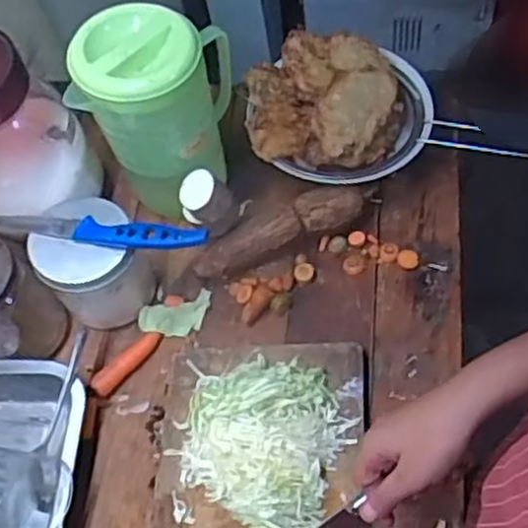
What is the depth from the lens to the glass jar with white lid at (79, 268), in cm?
67.6
